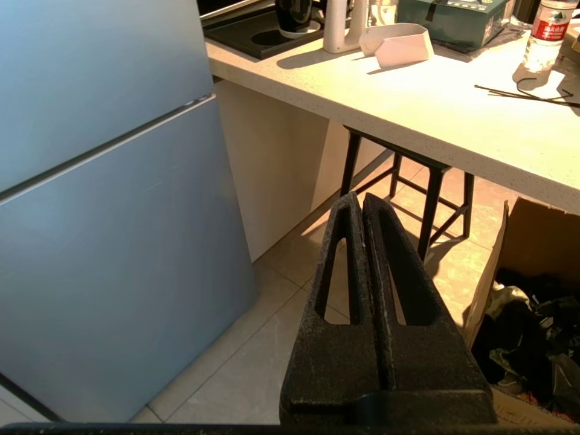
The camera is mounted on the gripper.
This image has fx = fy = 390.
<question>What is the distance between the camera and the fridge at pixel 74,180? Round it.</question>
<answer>71 centimeters</answer>
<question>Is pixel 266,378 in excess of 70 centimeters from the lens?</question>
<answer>yes</answer>
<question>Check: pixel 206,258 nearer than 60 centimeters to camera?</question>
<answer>no</answer>
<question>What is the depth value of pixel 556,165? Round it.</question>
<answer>52 centimeters</answer>
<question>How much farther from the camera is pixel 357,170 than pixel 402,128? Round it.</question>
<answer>105 centimeters</answer>
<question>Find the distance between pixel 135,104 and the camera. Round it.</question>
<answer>74 centimeters</answer>
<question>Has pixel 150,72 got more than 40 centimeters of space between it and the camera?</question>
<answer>yes</answer>
